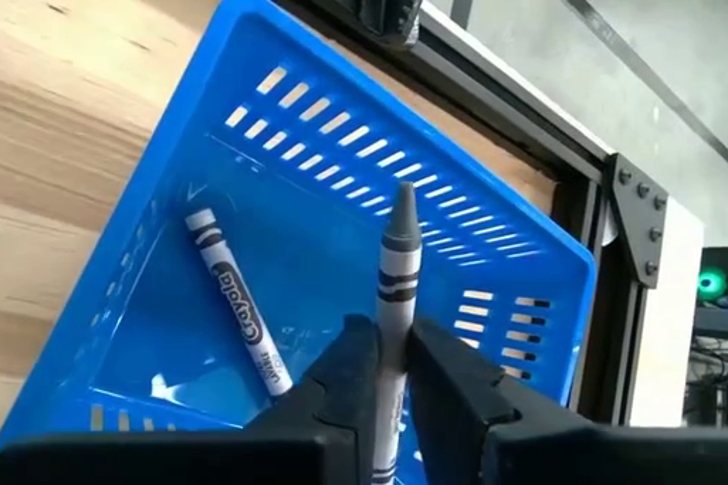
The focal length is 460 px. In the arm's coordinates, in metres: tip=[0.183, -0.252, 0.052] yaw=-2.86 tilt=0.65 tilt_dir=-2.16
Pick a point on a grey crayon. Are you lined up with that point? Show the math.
Grey crayon: at (396, 270)
Going straight down, the gripper lands at: (293, 312)
Offset right in the picture ≈ -0.010 m, ignoring height (the point only appears right of the landing spot because of the viewpoint)
Offset up in the picture ≈ 0.014 m
Picture right, in the arm's axes = (cos(yaw), sin(yaw)) = (cos(-2.86), sin(-2.86)) = (-0.961, -0.278)
Picture up, in the arm's axes = (-sin(yaw), cos(yaw)) = (0.278, -0.961)
Move = offset right · picture right + offset up · picture up = -0.010 · (-0.961, -0.278) + 0.014 · (0.278, -0.961) = (0.014, -0.011) m
Goal = tip + move = (0.183, -0.252) + (0.014, -0.011) = (0.197, -0.263) m
Length of the move = √(0.014² + (-0.011)²) = 0.018 m
Lined up (within 0.02 m)? 0.018 < 0.02, so yes
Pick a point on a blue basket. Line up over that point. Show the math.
Blue basket: at (487, 255)
Going straight down, the gripper lands at: (293, 312)
Offset right in the picture ≈ 0.075 m
Offset up in the picture ≈ 0.022 m
Picture right, in the arm's axes = (cos(yaw), sin(yaw)) = (cos(-2.86), sin(-2.86)) = (-0.961, -0.278)
Picture up, in the arm's axes = (-sin(yaw), cos(yaw)) = (0.278, -0.961)
Move = offset right · picture right + offset up · picture up = 0.075 · (-0.961, -0.278) + 0.022 · (0.278, -0.961) = (-0.066, -0.042) m
Goal = tip + move = (0.183, -0.252) + (-0.066, -0.042) = (0.117, -0.294) m
Length of the move = √((-0.066)² + (-0.042)²) = 0.078 m
Lined up to begin with (within 0.02 m)? 0.078 ≥ 0.02, so no
